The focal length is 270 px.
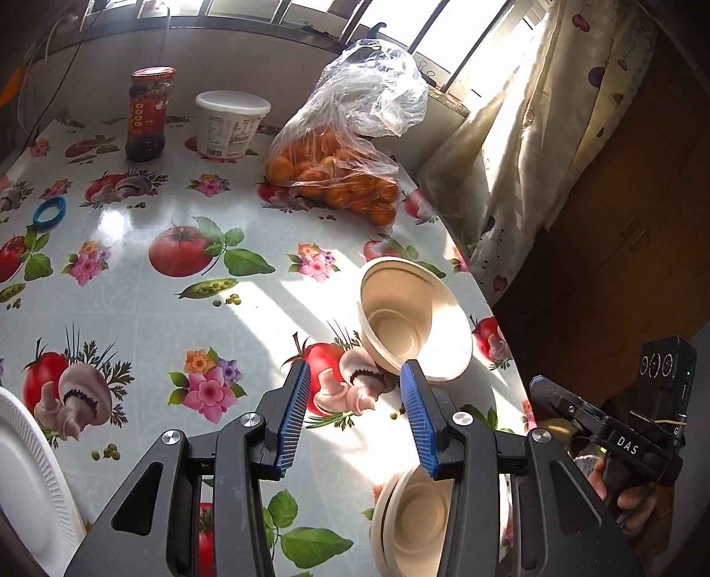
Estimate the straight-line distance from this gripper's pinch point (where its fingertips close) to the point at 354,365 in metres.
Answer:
0.113

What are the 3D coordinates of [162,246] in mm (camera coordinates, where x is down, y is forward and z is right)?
(-51, 218, -187)

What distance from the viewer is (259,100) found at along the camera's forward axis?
0.326 m

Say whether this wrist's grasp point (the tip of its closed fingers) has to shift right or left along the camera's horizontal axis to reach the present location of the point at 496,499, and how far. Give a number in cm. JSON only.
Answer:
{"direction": "right", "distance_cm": 3.4}

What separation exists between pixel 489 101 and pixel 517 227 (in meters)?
0.314

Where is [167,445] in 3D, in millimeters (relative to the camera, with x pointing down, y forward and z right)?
(44, 59, -56)

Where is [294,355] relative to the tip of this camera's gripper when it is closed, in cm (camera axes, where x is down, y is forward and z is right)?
(1.3, 9.1, -4.9)

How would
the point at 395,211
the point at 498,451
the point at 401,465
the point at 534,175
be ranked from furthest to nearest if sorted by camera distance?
the point at 534,175, the point at 395,211, the point at 401,465, the point at 498,451

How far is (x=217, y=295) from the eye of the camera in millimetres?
219

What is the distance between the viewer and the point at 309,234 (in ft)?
1.042

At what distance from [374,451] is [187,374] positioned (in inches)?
6.26

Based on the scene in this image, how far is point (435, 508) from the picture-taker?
17.9 cm

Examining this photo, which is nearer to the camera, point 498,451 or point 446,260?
point 498,451

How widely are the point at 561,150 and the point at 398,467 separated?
2.092 ft

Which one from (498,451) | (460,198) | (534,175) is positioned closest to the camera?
(498,451)

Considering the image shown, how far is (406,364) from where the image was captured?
11.6 centimetres

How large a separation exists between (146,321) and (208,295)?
61 mm

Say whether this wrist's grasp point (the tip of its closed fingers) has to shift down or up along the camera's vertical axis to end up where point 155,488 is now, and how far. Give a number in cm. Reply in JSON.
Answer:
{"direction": "down", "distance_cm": 1.7}

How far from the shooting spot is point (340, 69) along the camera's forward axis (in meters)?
0.258

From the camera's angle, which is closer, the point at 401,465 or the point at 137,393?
the point at 137,393

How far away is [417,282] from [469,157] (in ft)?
1.593

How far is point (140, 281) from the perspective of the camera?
18.8 cm

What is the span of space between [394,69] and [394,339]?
0.308 m

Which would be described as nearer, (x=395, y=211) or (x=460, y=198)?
(x=395, y=211)

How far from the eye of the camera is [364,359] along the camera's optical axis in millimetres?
248

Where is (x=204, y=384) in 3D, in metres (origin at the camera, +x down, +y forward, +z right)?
(0.063, 0.173, -0.109)

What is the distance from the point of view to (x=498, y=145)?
46.4 cm
